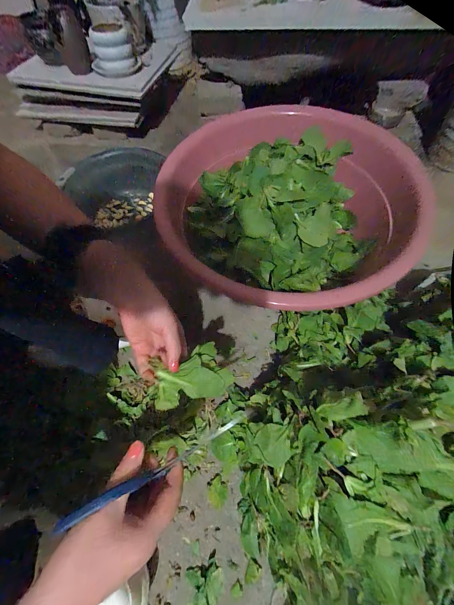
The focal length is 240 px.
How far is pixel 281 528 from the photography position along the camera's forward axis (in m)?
0.28

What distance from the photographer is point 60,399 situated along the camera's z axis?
1.326ft

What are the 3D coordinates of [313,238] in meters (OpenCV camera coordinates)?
(0.138, -0.101, 0.378)

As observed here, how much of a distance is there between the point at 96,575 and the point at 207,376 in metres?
0.17

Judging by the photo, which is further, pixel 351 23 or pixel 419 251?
pixel 351 23

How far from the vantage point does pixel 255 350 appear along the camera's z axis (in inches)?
18.32

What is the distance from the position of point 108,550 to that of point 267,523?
0.20 m

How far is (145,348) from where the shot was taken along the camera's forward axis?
0.31 m

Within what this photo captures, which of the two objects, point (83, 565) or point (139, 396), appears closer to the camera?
point (83, 565)

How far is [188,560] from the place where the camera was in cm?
34.0

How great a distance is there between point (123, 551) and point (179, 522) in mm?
216

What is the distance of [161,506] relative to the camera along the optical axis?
213mm

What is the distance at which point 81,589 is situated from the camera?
0.17 metres

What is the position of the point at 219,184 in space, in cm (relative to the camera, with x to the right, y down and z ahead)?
(-1.7, -25.7, 51.8)

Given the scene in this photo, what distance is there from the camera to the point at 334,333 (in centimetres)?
39.0

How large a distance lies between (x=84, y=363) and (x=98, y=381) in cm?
4.2

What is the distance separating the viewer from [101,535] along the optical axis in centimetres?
18.5

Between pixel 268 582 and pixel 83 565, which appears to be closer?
pixel 83 565

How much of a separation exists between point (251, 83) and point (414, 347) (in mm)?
770

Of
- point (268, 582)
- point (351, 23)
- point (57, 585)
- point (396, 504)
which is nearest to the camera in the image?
point (57, 585)

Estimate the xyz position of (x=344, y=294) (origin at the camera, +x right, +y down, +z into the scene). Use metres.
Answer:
(0.154, -0.011, 0.314)

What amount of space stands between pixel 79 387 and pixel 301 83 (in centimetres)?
86.9

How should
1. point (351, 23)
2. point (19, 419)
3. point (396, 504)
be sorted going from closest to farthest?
point (396, 504), point (19, 419), point (351, 23)
